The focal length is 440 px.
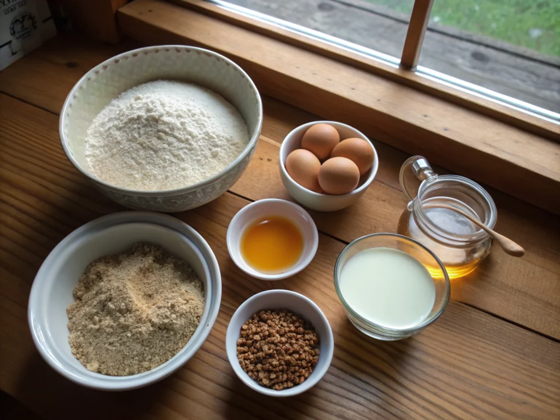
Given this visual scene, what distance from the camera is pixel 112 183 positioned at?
0.71 meters

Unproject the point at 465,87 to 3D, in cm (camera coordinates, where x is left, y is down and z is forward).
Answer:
(-37, -24, 88)

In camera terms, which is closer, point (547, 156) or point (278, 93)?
point (547, 156)

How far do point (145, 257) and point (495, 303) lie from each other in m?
0.57

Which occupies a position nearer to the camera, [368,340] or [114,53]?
[368,340]

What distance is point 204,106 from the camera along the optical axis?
81cm

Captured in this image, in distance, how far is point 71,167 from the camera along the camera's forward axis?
0.86 meters

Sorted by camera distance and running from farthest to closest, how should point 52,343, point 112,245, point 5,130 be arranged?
point 5,130
point 112,245
point 52,343

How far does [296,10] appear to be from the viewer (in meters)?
1.03

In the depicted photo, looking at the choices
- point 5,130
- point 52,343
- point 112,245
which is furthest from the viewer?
point 5,130

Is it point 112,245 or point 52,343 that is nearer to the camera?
point 52,343

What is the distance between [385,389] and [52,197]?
66cm

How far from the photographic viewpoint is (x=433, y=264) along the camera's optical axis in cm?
69

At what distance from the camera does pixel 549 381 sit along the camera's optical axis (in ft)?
2.16

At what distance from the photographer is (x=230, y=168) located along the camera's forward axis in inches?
26.9

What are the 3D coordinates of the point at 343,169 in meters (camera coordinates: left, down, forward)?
(-0.10, -0.07, 0.73)

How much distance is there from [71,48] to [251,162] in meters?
0.55

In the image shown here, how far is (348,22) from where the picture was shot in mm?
1014

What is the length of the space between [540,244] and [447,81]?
357 mm

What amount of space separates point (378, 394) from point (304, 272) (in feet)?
0.71

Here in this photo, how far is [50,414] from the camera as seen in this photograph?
627 millimetres

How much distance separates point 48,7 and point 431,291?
3.34ft

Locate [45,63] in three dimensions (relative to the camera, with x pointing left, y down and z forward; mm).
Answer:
(532, -332, 1010)
